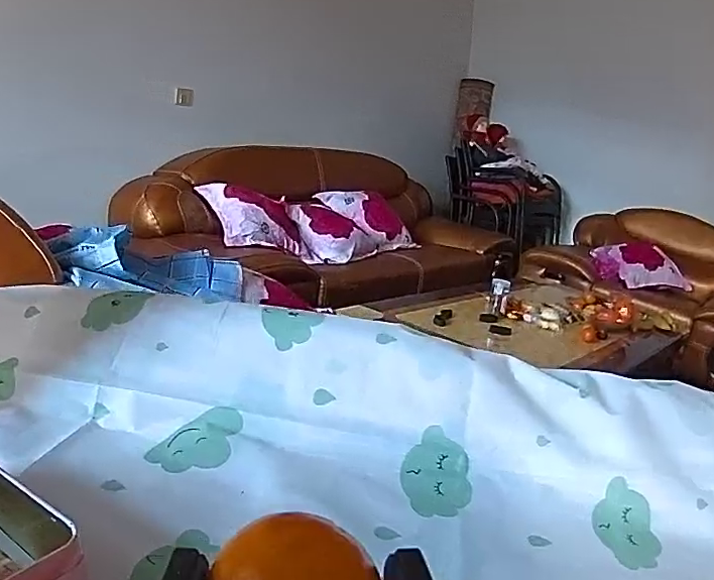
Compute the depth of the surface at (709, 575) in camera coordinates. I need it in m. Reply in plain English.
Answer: Close to 0.29 m.
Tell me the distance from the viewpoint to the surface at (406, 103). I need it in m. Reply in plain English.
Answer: Close to 4.18 m.
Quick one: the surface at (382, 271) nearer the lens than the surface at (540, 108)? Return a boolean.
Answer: True
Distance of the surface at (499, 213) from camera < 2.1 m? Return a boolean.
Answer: False
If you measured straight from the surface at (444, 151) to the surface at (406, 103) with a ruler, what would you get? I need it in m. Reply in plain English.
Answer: About 0.57 m apart.
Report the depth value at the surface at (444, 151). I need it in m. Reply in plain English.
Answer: The depth is 4.60 m.
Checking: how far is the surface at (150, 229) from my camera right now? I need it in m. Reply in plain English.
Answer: Estimated at 2.49 m.
